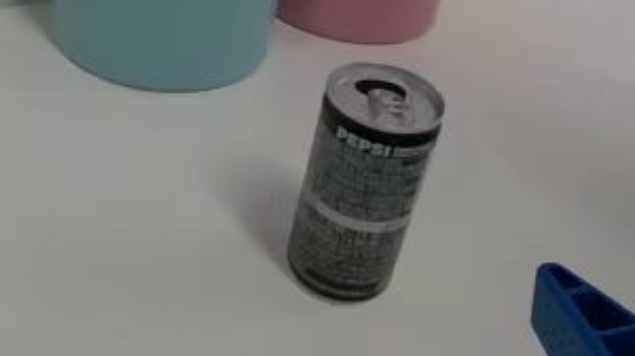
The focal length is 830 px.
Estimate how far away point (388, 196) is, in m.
0.362
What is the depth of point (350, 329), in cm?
37.8
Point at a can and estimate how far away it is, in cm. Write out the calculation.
Position in the image: (365, 179)
Edge pixels: (334, 300), (393, 65)
Size in pixels = √((393 − 334)² + (300 − 65)²) = 242 px
Real size ≈ 11.4 cm
Distance from the camera = focal length × real size / size in pixels = 830 × 11.4 / 242 = 39.1 cm
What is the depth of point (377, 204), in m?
0.364
